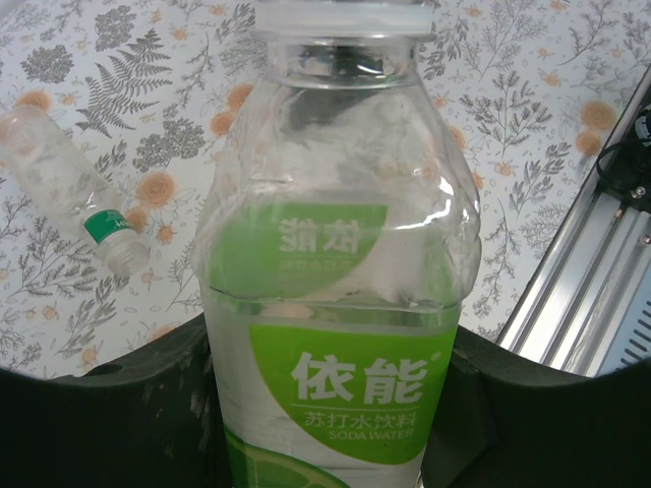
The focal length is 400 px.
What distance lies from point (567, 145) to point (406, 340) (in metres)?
0.468

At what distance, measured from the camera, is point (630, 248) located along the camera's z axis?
41.0 cm

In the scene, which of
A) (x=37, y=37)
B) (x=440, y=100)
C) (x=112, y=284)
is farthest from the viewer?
(x=37, y=37)

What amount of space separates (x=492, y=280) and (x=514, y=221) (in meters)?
0.070

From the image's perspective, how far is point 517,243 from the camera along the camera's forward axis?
1.352 ft

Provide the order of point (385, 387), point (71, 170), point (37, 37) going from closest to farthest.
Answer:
point (385, 387) → point (71, 170) → point (37, 37)

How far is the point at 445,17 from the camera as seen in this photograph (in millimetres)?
499

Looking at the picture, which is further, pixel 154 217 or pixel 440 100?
pixel 440 100

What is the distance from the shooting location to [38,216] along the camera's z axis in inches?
16.75

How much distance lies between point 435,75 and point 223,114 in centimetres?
25.6

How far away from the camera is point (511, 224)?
418 millimetres

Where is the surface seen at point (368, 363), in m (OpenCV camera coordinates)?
(0.009, 0.024, 0.080)

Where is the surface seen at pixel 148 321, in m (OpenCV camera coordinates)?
(-0.171, 0.076, 0.392)

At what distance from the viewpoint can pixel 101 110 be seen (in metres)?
0.464

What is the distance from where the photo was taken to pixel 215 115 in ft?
1.510

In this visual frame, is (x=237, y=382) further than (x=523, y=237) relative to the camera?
No

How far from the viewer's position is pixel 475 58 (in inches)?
18.94

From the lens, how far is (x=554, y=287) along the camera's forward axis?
0.399 m

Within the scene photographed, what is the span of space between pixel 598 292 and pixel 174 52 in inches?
21.62

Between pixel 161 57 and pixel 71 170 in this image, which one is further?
pixel 161 57

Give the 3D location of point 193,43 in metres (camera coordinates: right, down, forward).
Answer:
(-0.159, -0.251, 0.491)

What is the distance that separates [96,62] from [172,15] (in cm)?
11.2
